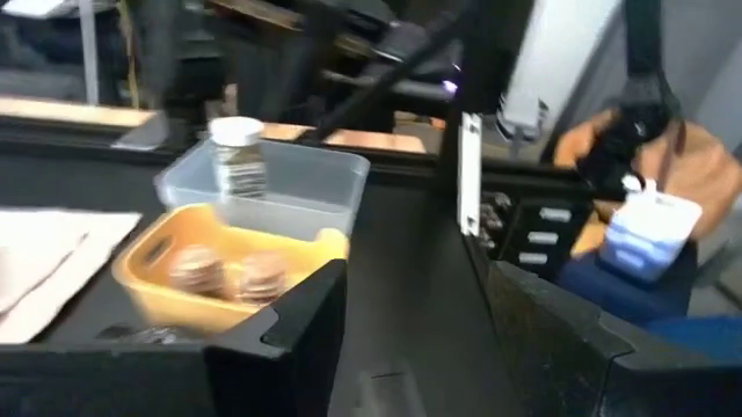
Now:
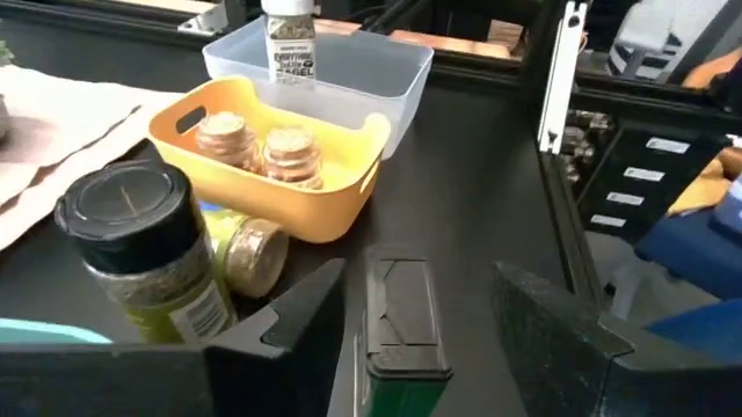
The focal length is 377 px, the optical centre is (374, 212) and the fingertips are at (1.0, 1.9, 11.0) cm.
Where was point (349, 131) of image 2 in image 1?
[305, 243]
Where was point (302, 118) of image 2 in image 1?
[258, 235]
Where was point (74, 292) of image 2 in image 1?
out of view
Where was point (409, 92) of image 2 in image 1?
[352, 201]
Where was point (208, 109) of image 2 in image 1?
[173, 239]
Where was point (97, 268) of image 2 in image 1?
out of view
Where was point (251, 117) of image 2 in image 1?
[213, 242]
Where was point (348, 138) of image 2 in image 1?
[304, 250]
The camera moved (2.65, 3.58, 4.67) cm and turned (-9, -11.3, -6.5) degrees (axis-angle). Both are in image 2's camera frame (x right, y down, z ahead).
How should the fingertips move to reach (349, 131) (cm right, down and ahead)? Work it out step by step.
Same point in image 1: (305, 243)
Lens distortion: small
Without the rotation = (305, 243) rotated by (9, 11.3, 6.5) degrees = (380, 180)
Disparity in y = 180 − 131 = 49 px
Pixels from centre = 180 − 212 = -32 px
Depth = (focal length × move down − pixels from centre × move ahead) / disparity = (377 × 3.58 − (-32) × 4.67) / 49 = (1349.66 − (-149.44)) / 49 = 1499.1 / 49 = 30.6 cm
Right of the camera = (x − centre x) × depth / focal length = (349 − 374) × 30.6 / 377 = -2.0 cm
Down from the camera = (y − centre y) × depth / focal length = (131 − 212) × 30.6 / 377 = -6.6 cm
From the fingertips = (right, down, depth) − fingertips = (-2.0, -6.6, 30.6) − (1.0, 1.9, 11.0) = (-3.0, -8.5, 19.6) cm
Would closing now pinch that exact spot? no
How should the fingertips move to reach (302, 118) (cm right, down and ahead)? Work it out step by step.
Same point in image 1: (258, 235)
Lens distortion: small
Without the rotation = (258, 235) rotated by (9, 11.3, 6.5) degrees = (337, 167)
Disparity in y = 167 − 118 = 49 px
Pixels from centre = 167 − 212 = -45 px
Depth = (focal length × move down − pixels from centre × move ahead) / disparity = (377 × 3.58 − (-45) × 4.67) / 49 = (1349.66 − (-210.15)) / 49 = 1559.81 / 49 = 31.8 cm
Right of the camera = (x − centre x) × depth / focal length = (302 − 374) × 31.8 / 377 = -6.1 cm
Down from the camera = (y − centre y) × depth / focal length = (118 − 212) × 31.8 / 377 = -7.9 cm
From the fingertips = (right, down, depth) − fingertips = (-6.1, -7.9, 31.8) − (1.0, 1.9, 11.0) = (-7.1, -9.8, 20.8) cm
Would closing now pinch that exact spot? no
